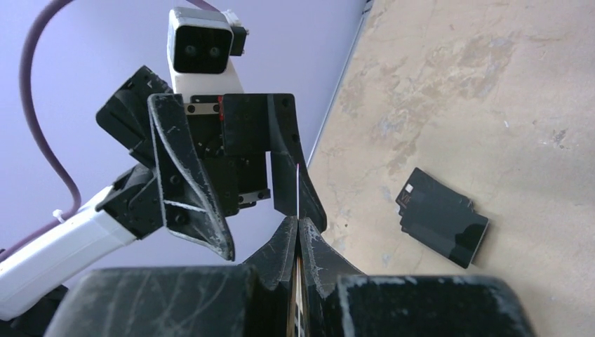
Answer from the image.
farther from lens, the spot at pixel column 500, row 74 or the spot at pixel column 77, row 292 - The spot at pixel column 500, row 74
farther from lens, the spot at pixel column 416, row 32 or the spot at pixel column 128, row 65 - The spot at pixel column 128, row 65
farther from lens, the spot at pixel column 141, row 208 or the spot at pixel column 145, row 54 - The spot at pixel column 145, row 54
